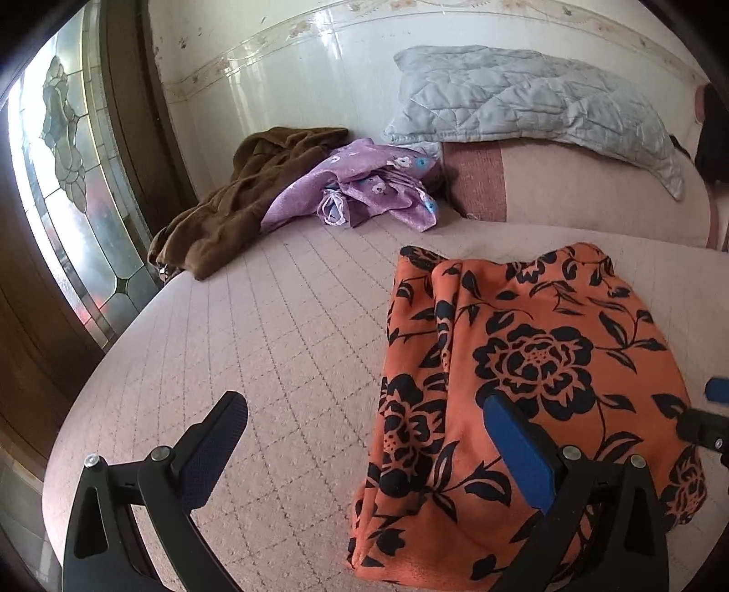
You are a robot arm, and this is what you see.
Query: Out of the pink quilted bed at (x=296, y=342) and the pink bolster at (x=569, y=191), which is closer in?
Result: The pink quilted bed.
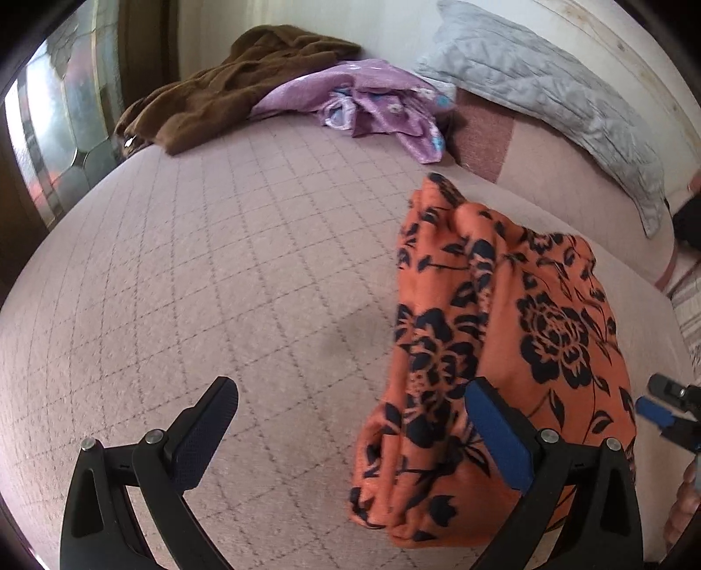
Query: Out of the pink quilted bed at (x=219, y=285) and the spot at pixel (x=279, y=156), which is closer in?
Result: The pink quilted bed at (x=219, y=285).
